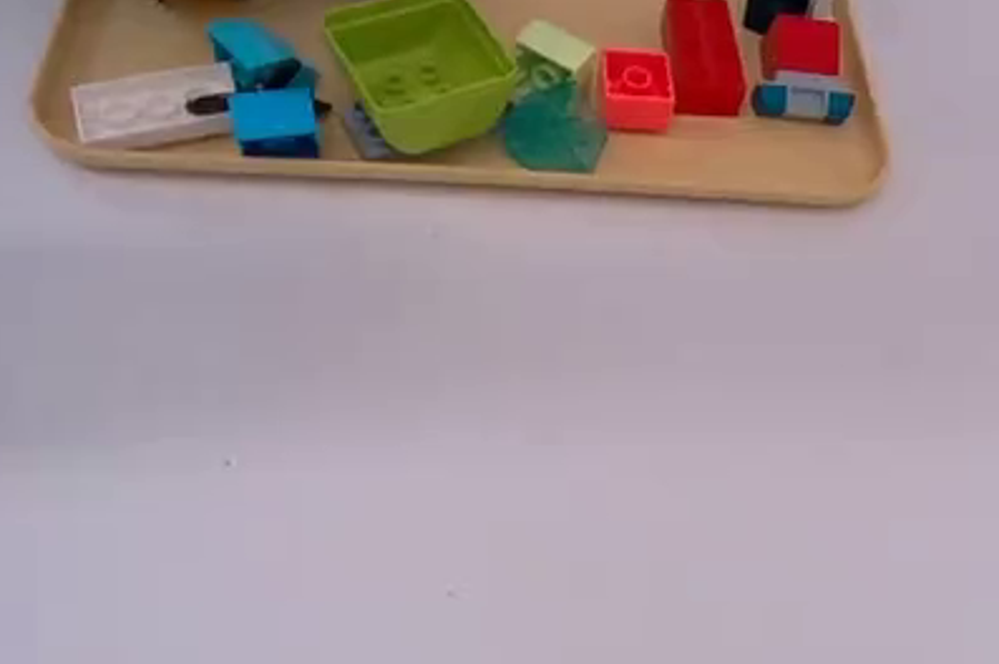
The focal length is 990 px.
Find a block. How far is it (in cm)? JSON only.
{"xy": [700, 31], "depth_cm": 48.0}
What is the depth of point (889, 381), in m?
0.42
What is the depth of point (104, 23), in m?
0.45
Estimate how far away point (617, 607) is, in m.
0.34
